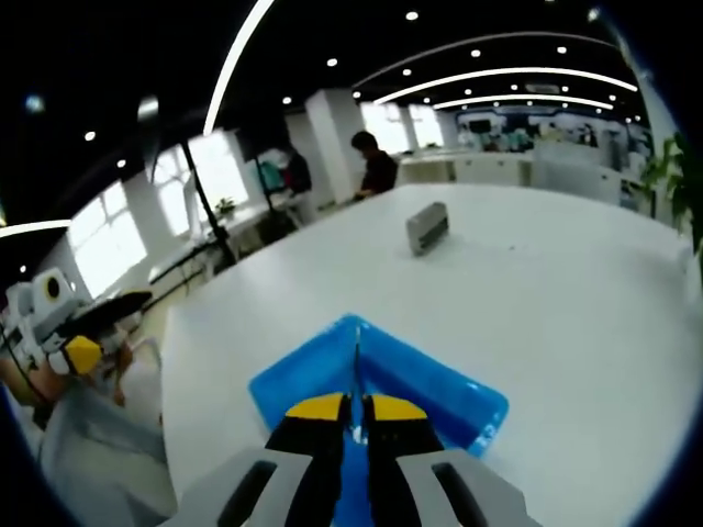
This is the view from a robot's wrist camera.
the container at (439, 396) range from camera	0.16 m
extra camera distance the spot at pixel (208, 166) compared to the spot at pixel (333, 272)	2.62 m
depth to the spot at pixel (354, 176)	3.59 m
